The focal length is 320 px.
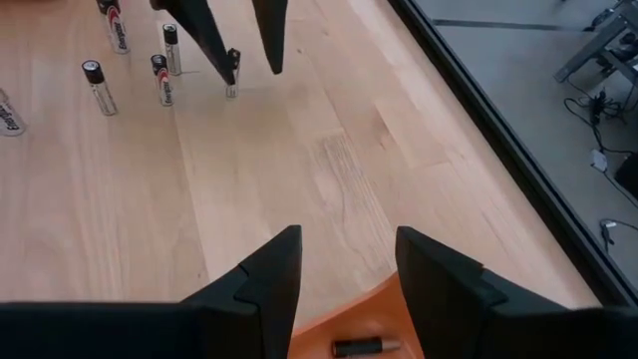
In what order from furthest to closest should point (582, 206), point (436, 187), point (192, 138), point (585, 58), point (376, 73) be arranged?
1. point (585, 58)
2. point (582, 206)
3. point (376, 73)
4. point (436, 187)
5. point (192, 138)

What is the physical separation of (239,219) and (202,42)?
0.12 metres

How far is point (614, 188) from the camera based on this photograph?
1.61 metres

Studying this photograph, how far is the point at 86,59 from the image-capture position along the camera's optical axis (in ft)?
0.82

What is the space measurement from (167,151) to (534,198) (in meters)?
0.31

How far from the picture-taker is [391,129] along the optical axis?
0.30 m

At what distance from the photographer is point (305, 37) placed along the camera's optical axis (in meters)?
0.34

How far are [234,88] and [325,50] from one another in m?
0.12

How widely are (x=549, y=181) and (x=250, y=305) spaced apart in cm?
31.6

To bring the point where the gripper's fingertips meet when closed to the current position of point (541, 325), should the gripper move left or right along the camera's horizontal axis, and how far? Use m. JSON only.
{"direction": "right", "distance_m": 0.021}

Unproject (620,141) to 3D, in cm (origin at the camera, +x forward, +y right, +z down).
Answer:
(181.0, 169.5, -22.5)

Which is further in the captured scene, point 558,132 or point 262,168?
point 558,132

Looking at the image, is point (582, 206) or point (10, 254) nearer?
point (10, 254)

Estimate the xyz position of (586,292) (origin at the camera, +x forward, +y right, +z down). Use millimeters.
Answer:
(258, 214, 91)

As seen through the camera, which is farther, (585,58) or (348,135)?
(585,58)

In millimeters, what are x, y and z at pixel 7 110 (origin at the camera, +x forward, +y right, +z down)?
(193, -190, -43)

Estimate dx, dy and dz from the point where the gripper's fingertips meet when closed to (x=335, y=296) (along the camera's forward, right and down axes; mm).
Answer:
(96, -2, 55)

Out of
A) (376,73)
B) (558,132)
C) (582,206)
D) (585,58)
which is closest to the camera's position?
(376,73)

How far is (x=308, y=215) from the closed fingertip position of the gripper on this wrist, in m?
0.12

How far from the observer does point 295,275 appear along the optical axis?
0.296 feet

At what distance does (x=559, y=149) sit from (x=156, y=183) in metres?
1.97

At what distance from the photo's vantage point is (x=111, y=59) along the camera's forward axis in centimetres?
25.7

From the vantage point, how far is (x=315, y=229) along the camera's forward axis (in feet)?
0.74

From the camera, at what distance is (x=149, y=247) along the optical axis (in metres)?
0.19

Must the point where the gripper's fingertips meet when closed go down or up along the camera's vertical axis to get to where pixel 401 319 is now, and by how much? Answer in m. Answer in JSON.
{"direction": "down", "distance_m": 0.061}

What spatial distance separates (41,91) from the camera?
22.7 cm

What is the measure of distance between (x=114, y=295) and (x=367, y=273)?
0.496 ft
